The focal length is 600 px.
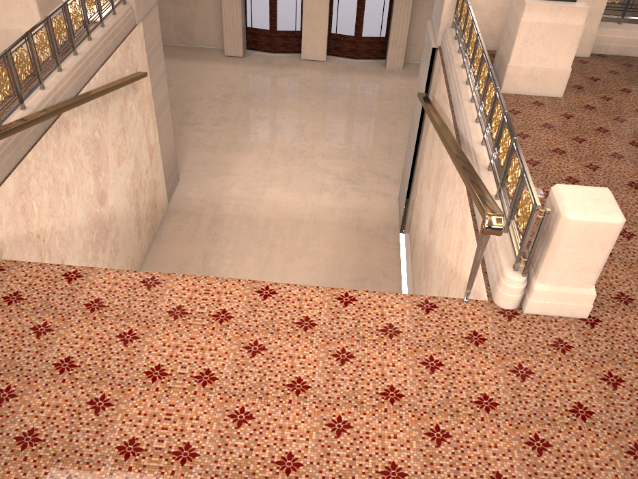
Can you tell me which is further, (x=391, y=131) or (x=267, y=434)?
(x=391, y=131)

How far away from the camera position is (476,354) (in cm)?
386

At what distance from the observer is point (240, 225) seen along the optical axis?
32.6 ft

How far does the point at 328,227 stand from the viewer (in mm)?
10013

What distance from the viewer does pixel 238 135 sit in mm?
12351

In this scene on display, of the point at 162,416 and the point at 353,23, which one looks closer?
the point at 162,416

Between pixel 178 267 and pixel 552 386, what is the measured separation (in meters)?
6.42

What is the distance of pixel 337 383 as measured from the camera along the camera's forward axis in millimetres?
3606

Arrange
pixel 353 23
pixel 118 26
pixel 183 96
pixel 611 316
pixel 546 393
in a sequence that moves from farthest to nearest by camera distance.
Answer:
pixel 353 23 → pixel 183 96 → pixel 118 26 → pixel 611 316 → pixel 546 393

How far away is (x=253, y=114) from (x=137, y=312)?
9629 mm

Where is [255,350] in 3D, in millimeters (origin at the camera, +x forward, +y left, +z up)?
(3793, 404, -706)

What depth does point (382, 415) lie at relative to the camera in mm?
3434

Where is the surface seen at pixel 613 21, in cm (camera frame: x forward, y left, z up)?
(1495, -694, 508)

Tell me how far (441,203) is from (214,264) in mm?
3871

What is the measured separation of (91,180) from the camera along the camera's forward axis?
23.1 feet

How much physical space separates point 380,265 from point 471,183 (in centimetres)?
502

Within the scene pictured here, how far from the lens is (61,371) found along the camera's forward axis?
3.57m

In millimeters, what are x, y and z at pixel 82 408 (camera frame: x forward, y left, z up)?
(3364, 1361, -968)

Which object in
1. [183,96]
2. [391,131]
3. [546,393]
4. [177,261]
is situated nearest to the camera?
[546,393]

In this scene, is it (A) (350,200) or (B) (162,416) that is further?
(A) (350,200)

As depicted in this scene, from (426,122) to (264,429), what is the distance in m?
6.20

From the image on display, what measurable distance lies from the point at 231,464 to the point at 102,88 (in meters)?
5.09

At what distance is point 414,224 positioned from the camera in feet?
28.7
